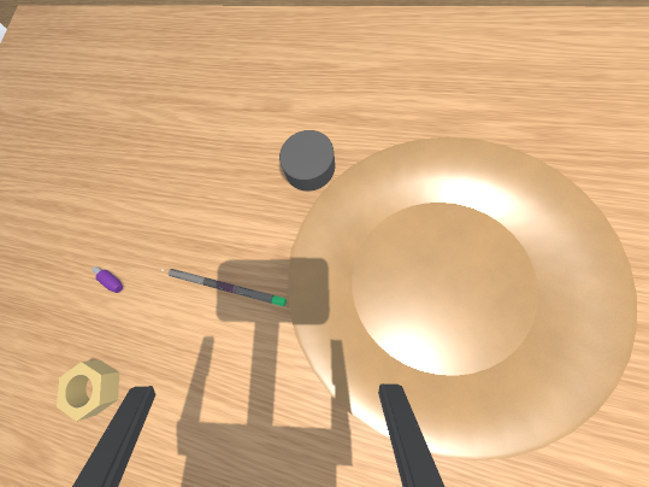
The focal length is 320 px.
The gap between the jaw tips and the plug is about 9.0 in.
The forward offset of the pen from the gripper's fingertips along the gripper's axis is 5.5 in.
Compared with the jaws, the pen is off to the left.
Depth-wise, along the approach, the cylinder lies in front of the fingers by 7.5 in.
